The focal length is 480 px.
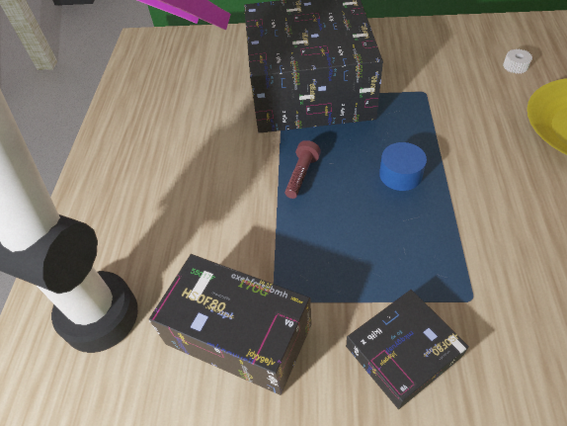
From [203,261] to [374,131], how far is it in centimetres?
31.4

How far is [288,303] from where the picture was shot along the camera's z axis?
0.439 m

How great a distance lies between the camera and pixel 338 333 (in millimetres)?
484

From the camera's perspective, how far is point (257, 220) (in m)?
0.576

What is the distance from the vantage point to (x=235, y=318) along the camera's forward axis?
43.4 centimetres

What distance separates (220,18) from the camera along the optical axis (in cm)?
52.9

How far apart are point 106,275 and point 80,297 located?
0.068m

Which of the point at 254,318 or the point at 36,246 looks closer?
the point at 36,246

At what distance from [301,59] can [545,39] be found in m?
0.423

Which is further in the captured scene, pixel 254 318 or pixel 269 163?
pixel 269 163

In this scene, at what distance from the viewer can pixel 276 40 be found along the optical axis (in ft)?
2.074

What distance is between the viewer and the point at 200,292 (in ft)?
1.485

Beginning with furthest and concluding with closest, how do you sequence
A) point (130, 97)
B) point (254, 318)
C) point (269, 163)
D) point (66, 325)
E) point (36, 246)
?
point (130, 97), point (269, 163), point (66, 325), point (254, 318), point (36, 246)

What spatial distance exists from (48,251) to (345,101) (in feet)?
1.363

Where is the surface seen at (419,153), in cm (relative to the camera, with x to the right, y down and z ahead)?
(16.5, -7.2, 58.2)

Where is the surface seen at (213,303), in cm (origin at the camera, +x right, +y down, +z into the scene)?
(-6.5, 8.4, 44.4)

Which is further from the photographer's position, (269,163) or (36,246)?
(269,163)

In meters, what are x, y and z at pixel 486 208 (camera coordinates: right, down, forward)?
(0.239, -0.006, 0.565)

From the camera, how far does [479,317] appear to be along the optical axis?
1.589 feet

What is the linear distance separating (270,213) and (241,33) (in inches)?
15.46

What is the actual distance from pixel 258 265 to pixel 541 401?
0.303 meters

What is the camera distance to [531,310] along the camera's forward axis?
0.485 meters

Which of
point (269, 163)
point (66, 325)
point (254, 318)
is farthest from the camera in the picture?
point (269, 163)
